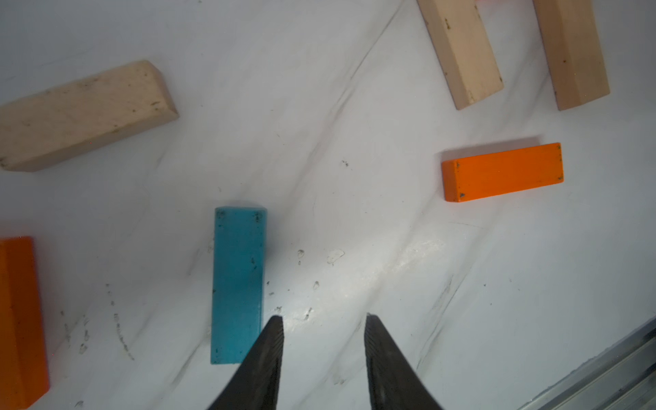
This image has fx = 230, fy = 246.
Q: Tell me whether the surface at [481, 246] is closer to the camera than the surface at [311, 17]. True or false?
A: False.
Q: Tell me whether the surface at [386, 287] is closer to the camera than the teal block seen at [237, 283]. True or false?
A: False.
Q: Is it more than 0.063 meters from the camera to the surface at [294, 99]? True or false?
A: True.
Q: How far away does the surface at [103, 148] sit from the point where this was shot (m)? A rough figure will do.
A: Around 0.14 meters.
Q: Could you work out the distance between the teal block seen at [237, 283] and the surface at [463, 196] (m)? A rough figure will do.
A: Around 0.16 meters.
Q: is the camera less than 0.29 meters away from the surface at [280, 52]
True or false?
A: True.
